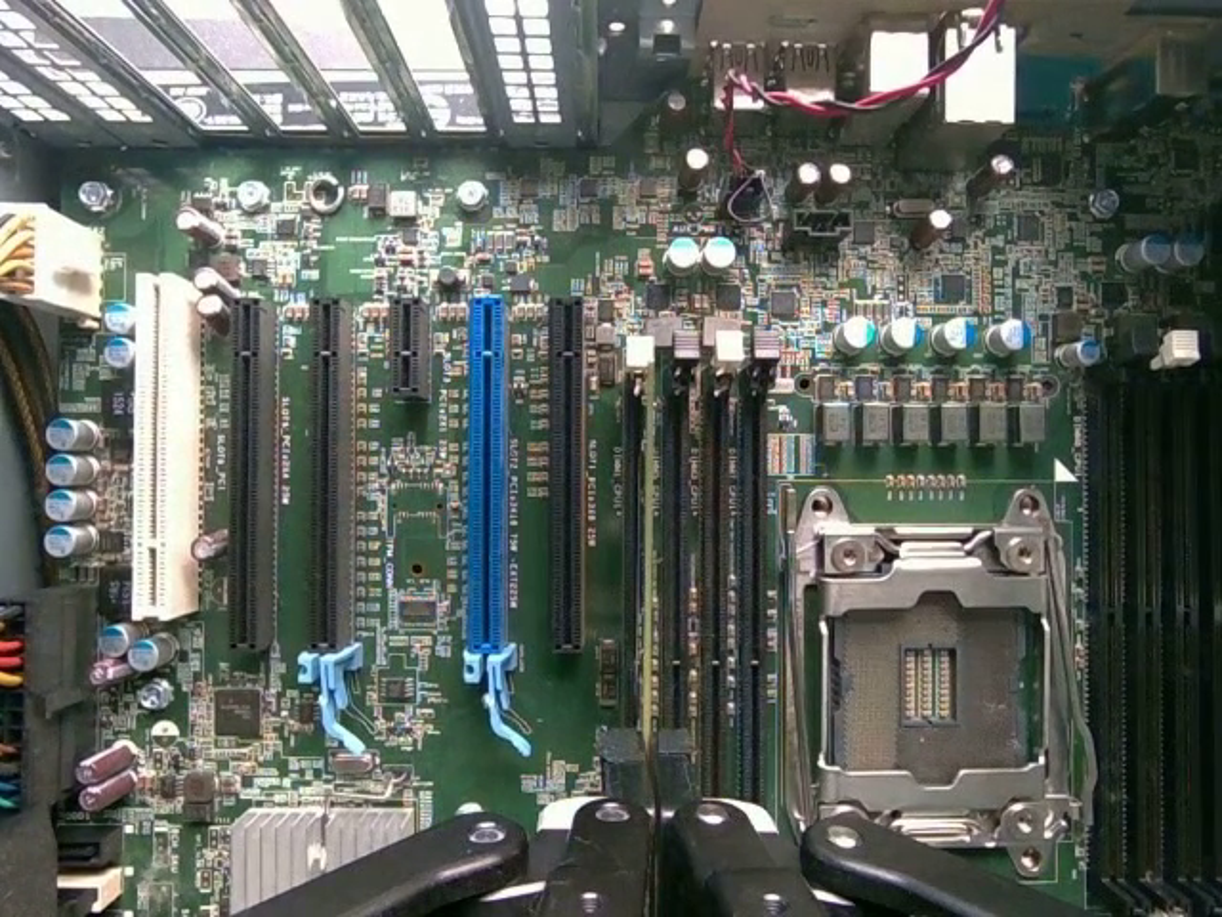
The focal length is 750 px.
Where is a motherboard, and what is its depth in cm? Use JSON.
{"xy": [493, 463], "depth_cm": 19.4}
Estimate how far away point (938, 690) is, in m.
0.198
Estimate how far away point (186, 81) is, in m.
0.174
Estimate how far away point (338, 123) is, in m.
0.191
